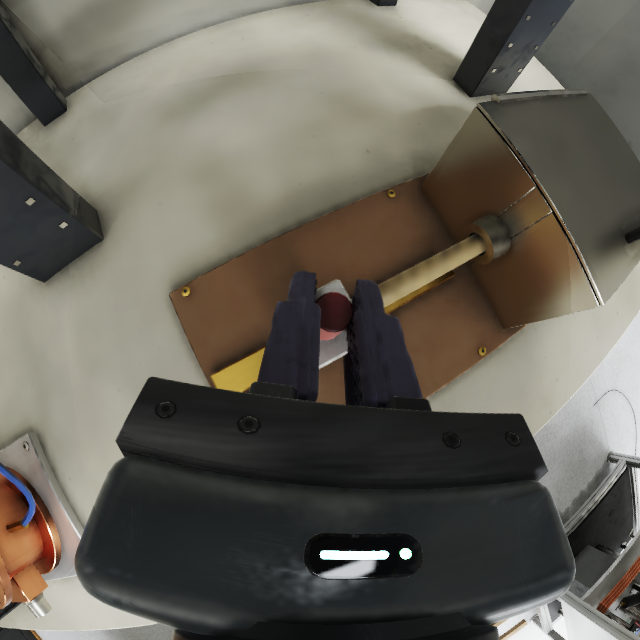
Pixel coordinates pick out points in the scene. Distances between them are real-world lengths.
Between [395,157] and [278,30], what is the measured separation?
0.267 metres

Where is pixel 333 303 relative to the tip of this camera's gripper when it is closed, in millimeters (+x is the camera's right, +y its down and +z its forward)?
(0, 2, -15)

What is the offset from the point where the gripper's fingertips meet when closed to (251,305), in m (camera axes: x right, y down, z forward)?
(-0.057, -0.002, 0.084)

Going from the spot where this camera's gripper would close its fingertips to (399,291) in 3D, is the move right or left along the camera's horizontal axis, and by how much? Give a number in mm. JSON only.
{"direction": "right", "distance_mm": 42}

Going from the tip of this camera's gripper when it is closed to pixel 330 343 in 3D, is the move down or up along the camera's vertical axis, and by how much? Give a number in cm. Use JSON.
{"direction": "down", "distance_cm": 2.2}

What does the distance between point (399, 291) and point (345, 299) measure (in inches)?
2.49

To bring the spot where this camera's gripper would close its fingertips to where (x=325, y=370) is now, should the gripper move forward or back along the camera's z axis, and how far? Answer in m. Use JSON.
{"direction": "forward", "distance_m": 0.081}

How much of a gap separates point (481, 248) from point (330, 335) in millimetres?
132

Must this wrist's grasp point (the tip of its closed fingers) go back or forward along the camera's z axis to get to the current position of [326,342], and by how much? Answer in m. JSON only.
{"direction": "forward", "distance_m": 0.022}

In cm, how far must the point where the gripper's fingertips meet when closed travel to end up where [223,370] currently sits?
11.2

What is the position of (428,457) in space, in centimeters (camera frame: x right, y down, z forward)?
(2.2, 2.8, 5.8)

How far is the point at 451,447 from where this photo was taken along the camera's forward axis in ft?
0.200

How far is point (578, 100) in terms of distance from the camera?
173 millimetres

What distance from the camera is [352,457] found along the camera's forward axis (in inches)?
2.24

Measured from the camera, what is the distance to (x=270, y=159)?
0.269 meters

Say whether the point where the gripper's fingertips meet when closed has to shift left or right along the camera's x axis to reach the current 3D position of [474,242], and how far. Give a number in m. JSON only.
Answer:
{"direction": "right", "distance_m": 0.101}

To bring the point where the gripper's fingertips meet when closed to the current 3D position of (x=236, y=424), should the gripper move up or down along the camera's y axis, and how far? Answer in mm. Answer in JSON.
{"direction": "down", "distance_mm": 30}

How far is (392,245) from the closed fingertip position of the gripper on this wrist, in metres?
0.126

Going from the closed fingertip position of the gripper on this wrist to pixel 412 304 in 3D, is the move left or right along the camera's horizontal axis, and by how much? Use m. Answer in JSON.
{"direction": "right", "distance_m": 0.068}

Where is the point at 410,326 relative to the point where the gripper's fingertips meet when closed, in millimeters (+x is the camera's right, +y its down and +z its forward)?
(65, 14, 92)
